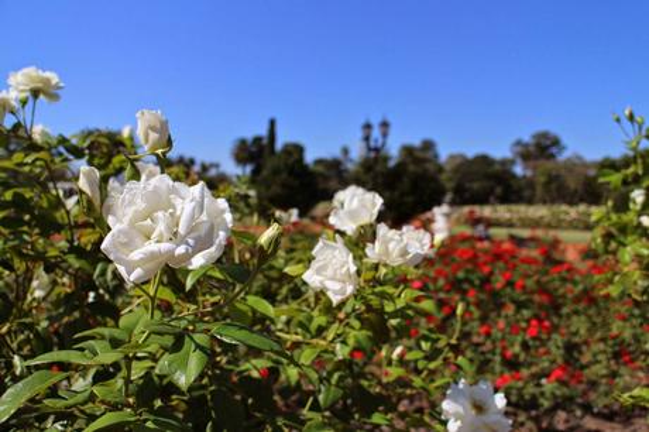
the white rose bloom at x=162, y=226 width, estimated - 9.5 cm
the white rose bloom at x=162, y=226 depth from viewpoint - 71.0 cm
